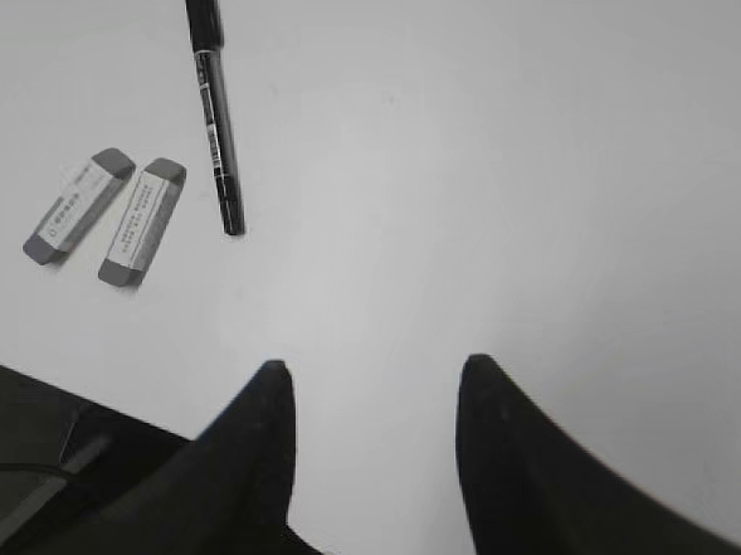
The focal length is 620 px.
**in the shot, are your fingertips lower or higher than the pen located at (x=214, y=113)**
In the shot, the fingertips appear lower than the pen located at (x=214, y=113).

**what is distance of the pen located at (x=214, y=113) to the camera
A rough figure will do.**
12 inches.

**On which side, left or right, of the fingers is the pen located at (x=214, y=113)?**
Left.

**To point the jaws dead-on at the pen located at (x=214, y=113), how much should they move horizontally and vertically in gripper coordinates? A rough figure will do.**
3 inches left and 1 inch up.

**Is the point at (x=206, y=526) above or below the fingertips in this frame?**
In the frame, the point at (x=206, y=526) is below the fingertips.

